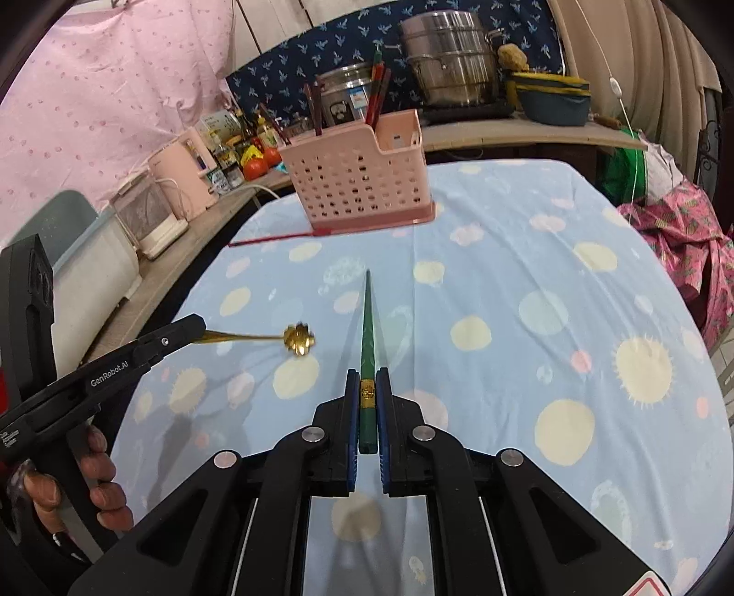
<question>How far is the point at [192, 443] from me, looking through this camera (cm)?</question>
<answer>21.7cm</answer>
<question>How far is the point at [528, 132] from me, looking through this camera (cm)?</question>
<answer>50.3cm</answer>
<question>How far is the point at [247, 207] from me, looking through this camera (cm)?</question>
<answer>67.5cm</answer>
<question>How far is the point at [218, 462] from me, looking through this camera (cm)?</question>
<answer>6.1cm</answer>
<question>How far is the point at [375, 124] from me, looking through this camera (cm)?</question>
<answer>30.5cm</answer>
<question>How far is the point at [365, 130] from me, looking through this camera (cm)?</question>
<answer>28.3cm</answer>
<question>does the point at [172, 306] exceed 90cm in distance from the camera</question>
<answer>no</answer>
<question>How much distance lies between the point at [528, 132] and the point at [365, 130], point to point (cm)?</question>
<answer>49.2cm</answer>
